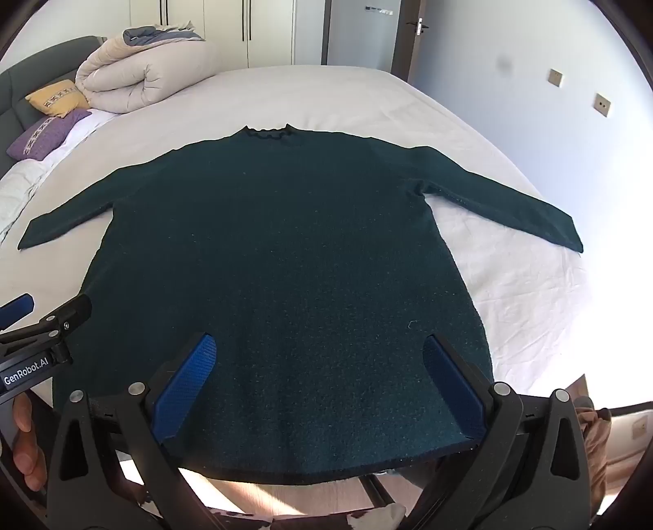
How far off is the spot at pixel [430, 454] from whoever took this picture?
16.0 centimeters.
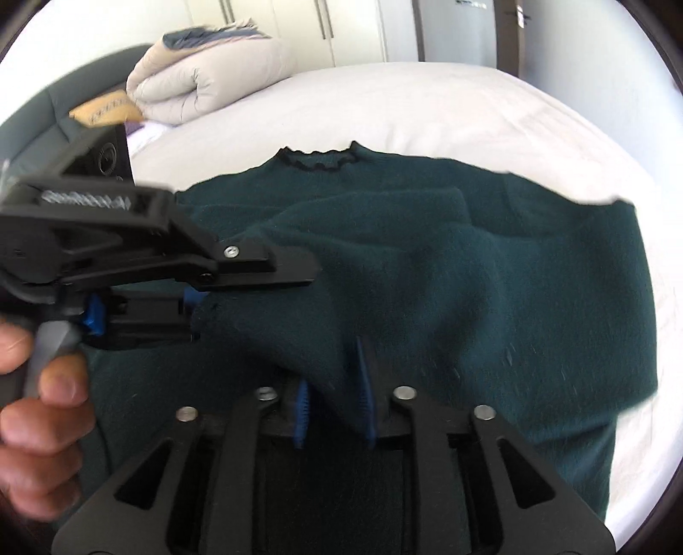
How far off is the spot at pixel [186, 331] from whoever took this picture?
9.6 centimeters.
